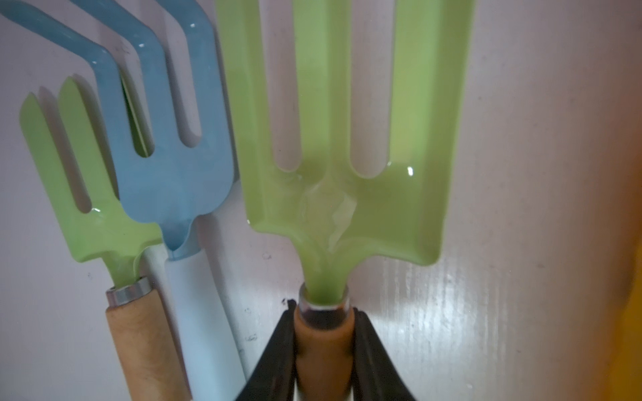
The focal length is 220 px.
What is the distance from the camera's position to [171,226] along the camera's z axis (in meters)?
0.110

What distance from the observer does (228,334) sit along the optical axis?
121 mm

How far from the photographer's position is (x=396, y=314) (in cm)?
10.3

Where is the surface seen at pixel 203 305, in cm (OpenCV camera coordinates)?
(-5.9, 5.1, 11.2)

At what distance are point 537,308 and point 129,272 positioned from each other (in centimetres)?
19.4

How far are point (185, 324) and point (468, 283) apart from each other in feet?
0.430

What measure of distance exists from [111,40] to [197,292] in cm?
12.1

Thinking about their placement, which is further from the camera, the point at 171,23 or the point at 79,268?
the point at 79,268

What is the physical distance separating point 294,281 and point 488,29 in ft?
0.398

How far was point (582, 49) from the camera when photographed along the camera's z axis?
7.2cm

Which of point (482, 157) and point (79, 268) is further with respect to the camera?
point (79, 268)

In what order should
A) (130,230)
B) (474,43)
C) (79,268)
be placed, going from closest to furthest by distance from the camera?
(474,43), (130,230), (79,268)

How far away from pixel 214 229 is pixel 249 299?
39mm

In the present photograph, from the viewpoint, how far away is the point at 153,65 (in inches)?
3.98

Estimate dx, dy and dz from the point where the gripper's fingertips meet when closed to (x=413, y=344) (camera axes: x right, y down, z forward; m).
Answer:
(0.042, 0.013, 0.008)

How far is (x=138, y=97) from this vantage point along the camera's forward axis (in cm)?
11.0

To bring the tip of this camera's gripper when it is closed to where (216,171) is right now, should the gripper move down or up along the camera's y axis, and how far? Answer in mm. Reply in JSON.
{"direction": "up", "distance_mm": 61}

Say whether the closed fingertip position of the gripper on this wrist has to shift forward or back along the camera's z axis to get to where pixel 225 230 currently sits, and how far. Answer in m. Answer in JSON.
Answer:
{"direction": "forward", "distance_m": 0.019}

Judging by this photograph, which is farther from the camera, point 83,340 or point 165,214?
point 83,340

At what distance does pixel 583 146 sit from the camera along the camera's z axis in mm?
76

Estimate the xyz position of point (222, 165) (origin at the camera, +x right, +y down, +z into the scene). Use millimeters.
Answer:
(-45, -13, 102)

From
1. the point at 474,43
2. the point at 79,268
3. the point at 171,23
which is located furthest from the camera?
the point at 79,268

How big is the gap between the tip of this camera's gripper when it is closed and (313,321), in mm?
24

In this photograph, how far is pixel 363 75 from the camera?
3.40 inches

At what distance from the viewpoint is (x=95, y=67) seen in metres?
0.104

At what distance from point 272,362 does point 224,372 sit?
0.249 ft

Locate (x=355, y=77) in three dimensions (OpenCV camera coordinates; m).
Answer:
(0.013, -0.043, 0.087)
